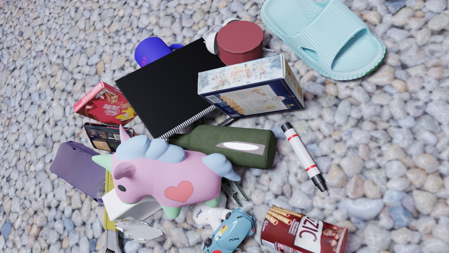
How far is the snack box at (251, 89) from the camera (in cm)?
55.4
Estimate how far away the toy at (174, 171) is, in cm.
54.1
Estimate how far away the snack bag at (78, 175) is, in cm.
76.0
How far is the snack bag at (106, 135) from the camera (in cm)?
74.4
